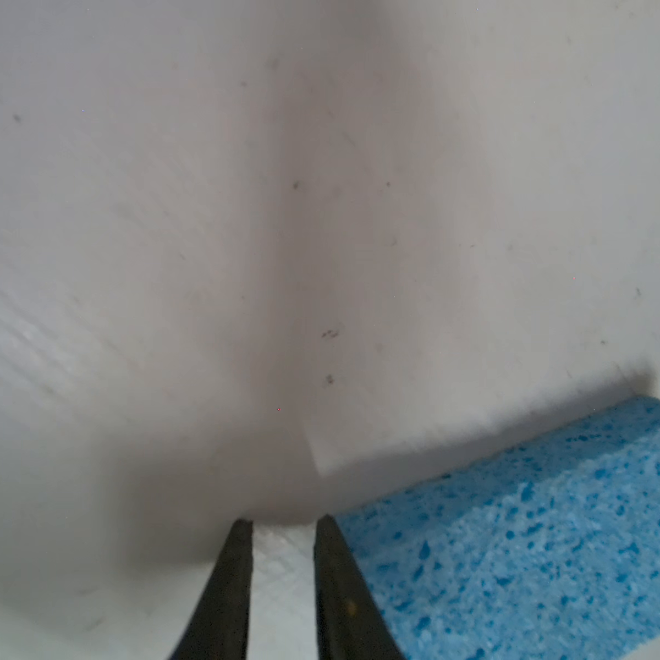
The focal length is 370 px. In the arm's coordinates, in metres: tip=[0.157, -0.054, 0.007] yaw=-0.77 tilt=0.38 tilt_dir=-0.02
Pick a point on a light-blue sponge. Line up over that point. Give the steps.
Light-blue sponge: at (528, 555)
Spot straight below the gripper: (281, 527)
Error right in the image ≈ 0.064 m
Error up in the image ≈ -0.009 m
Image right, in the arm's axes = (cos(yaw), sin(yaw)) = (cos(-0.77), sin(-0.77)) = (0.718, -0.696)
Image up, in the arm's axes = (-sin(yaw), cos(yaw)) = (0.696, 0.718)
Move = error right × image right + error up × image up = 0.064 × (0.718, -0.696) + (-0.009) × (0.696, 0.718) = (0.040, -0.051) m
Goal = tip + move = (0.157, -0.054) + (0.040, -0.051) = (0.197, -0.105) m
Length of the move = √(0.040² + (-0.051)²) = 0.065 m
Lined up already (within 0.02 m)? 0.065 ≥ 0.02, so no
